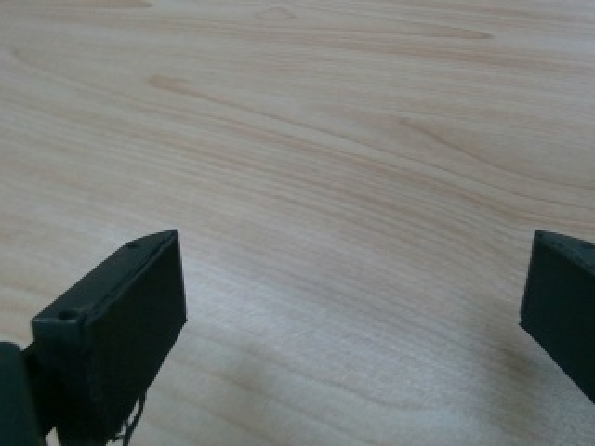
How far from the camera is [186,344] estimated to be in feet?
0.403

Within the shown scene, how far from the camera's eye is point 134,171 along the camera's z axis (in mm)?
162

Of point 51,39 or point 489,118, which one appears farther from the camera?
point 51,39

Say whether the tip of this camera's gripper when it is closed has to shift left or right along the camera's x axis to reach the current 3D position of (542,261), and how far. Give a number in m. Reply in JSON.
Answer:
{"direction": "right", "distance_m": 0.037}

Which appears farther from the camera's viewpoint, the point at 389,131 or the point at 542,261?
the point at 389,131

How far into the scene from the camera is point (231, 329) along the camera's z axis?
123 millimetres

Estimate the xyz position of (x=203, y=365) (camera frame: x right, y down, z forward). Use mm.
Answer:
(-27, 41, 119)

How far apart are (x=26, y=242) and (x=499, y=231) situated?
165mm

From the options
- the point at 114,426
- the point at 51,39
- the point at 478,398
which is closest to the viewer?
the point at 114,426

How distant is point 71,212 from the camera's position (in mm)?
156

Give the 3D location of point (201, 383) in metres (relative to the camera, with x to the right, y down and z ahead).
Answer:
(-0.027, 0.046, 0.116)

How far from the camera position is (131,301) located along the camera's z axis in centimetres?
7.2

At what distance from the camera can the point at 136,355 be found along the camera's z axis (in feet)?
0.242

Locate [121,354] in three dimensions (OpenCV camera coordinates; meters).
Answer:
(-0.029, 0.022, 0.069)

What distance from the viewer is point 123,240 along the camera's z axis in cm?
14.7

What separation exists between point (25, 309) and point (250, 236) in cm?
7.8

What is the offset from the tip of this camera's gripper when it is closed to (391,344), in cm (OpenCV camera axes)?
(1.2, 2.8, 0.1)

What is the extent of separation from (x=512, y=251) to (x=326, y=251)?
0.189ft

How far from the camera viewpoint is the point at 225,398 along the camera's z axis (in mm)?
113

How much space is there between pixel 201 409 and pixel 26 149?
0.455ft

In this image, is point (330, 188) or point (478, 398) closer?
point (478, 398)

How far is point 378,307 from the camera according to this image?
0.119 meters

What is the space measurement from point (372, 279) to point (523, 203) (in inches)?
2.22

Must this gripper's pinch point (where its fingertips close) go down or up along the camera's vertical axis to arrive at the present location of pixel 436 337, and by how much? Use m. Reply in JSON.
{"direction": "down", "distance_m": 0.026}

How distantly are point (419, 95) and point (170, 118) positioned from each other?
104 millimetres

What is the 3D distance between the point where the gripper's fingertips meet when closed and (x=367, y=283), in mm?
18

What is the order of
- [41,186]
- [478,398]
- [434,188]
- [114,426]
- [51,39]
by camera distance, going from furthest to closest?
1. [51,39]
2. [41,186]
3. [434,188]
4. [478,398]
5. [114,426]
